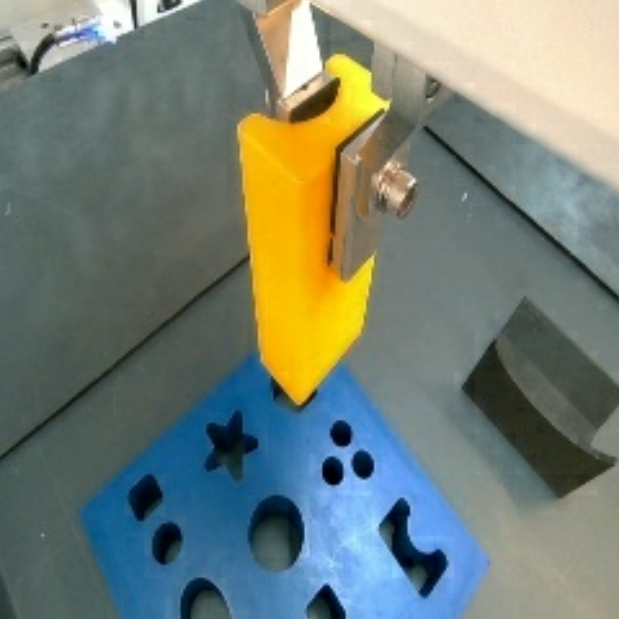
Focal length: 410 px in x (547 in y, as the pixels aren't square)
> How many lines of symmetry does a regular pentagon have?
Five lines
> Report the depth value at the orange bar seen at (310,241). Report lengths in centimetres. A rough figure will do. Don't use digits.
Thirteen centimetres
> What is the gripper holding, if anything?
The gripper is holding a long yellow-orange block with a curved notch along one side.
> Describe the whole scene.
A metal gripper holds a yellow-orange block upright above a blue board with holes of various shapes cut into it, including a star and several circles. A dark block with a curved side lies on the grey surface to the right. Some equipment is partly visible in the top left corner.
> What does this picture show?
It shows a gripper holding a yellow-orange block over a blue board with shaped holes, with a dark curved block lying nearby on a grey surface.
